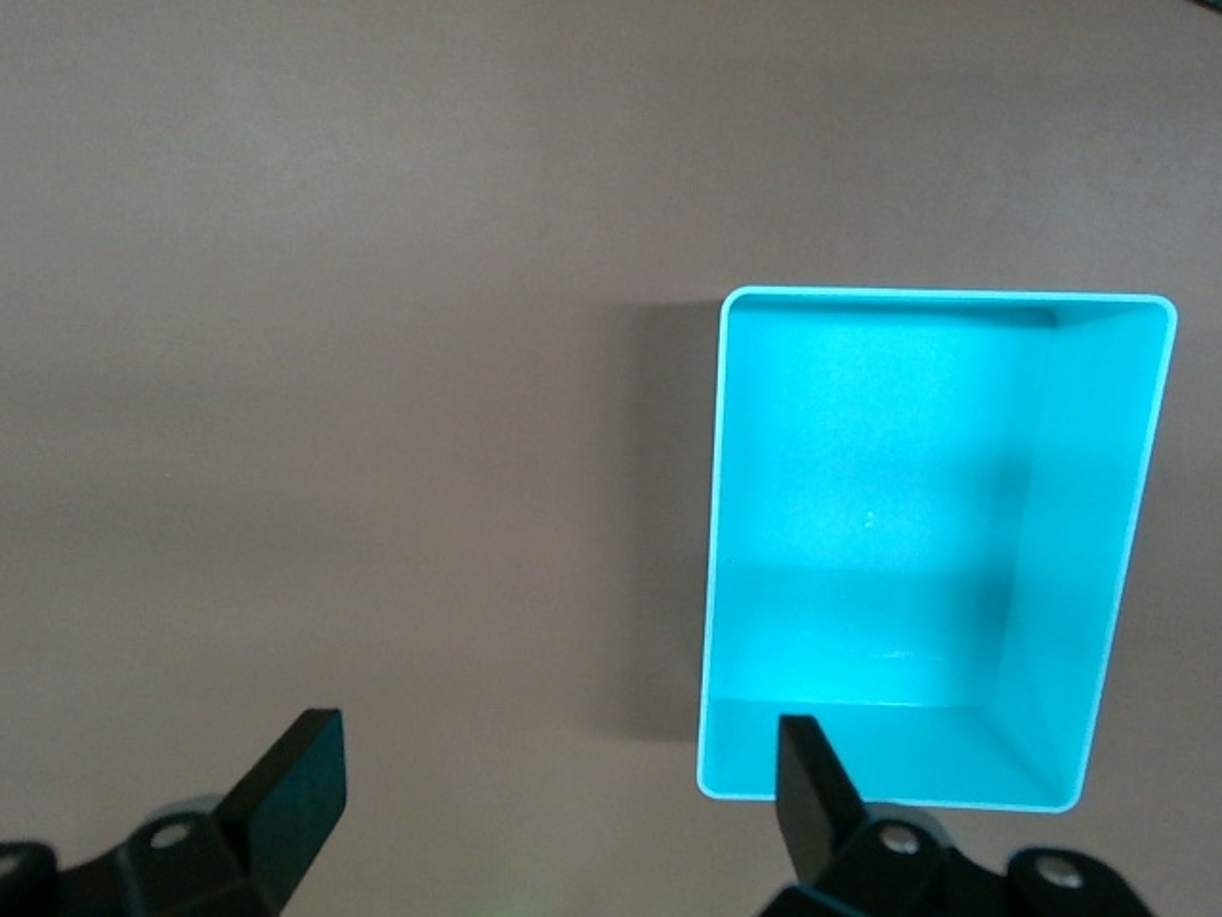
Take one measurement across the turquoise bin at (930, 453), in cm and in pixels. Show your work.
Physical size ≈ 24.7 cm
Edge pixels: (711, 534), (1127, 557)
Size in the image = √((1127 − 711)² + (557 − 534)²) = 417 px
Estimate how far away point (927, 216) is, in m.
0.480
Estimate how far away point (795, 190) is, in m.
0.480
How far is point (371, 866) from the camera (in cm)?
62.1
